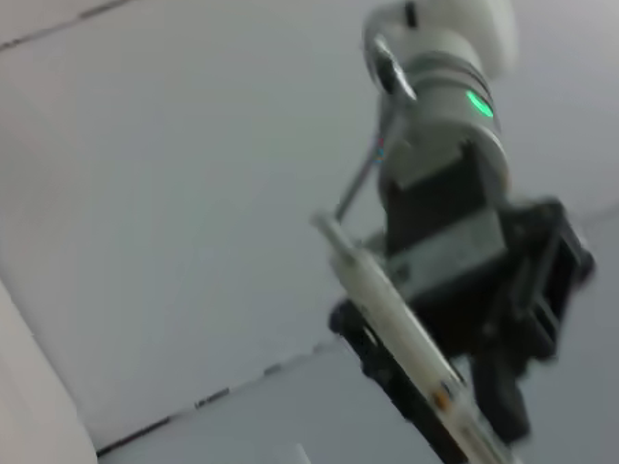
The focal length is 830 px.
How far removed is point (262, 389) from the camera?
0.903m

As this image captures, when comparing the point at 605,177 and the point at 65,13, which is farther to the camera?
the point at 605,177

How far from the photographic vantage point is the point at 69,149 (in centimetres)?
76.8

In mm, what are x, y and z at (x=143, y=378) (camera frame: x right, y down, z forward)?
(-173, 153, 878)

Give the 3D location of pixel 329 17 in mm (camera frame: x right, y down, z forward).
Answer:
(19, -207, 797)

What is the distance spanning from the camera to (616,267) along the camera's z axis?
0.861 meters

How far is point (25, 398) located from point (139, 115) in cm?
26.7

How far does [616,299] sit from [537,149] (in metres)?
0.193

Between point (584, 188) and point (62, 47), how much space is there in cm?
58.5

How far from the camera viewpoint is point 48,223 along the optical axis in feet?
2.585

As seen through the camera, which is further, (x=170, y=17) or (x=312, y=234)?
(x=312, y=234)

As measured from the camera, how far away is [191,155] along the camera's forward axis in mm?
804

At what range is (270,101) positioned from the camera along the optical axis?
810 millimetres

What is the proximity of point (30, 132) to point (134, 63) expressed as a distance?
0.360ft

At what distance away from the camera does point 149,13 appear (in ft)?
2.449

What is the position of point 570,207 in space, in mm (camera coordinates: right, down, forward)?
(304, -29, 955)

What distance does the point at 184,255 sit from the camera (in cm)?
83.9

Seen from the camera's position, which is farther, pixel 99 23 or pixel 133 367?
pixel 133 367

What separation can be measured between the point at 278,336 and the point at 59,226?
261 millimetres

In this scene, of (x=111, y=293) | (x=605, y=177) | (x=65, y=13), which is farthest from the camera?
(x=605, y=177)

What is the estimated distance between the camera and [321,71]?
32.04 inches

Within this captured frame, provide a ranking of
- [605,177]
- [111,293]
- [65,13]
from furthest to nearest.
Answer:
[605,177] → [111,293] → [65,13]

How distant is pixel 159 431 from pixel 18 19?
44.3 cm
